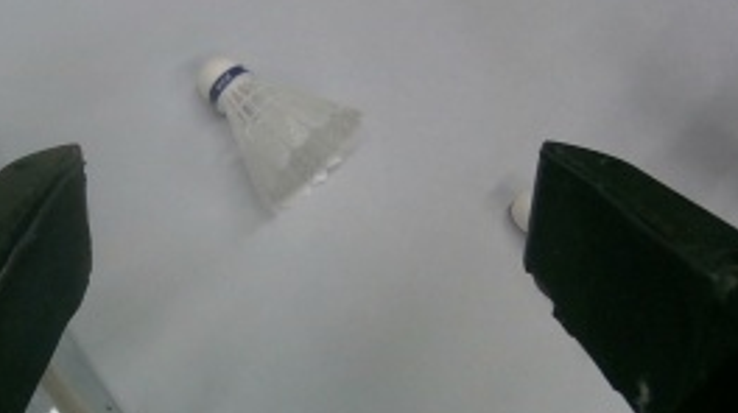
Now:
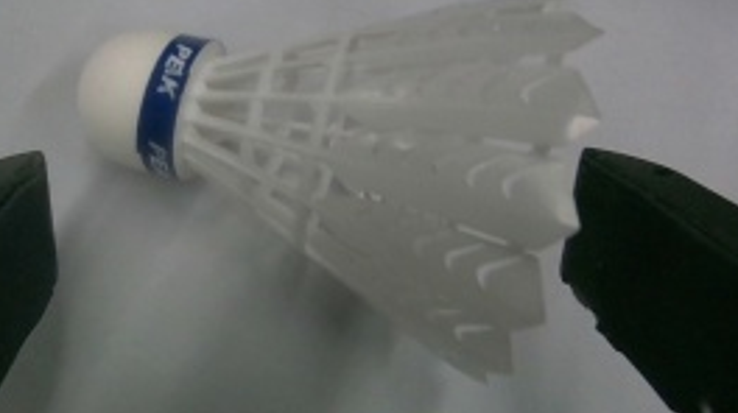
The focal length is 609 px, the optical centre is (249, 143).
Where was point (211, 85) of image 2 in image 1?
moved
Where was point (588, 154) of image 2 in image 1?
on the gripper
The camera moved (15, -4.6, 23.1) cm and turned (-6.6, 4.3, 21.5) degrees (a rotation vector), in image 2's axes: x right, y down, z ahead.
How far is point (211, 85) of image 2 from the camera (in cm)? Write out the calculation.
In image 1: it moved, so can't triangulate
Depth ≈ 10.2 cm
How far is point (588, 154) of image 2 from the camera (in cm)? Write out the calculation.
In image 1: it moves with the camera, so can't triangulate
Depth ≈ 8.9 cm
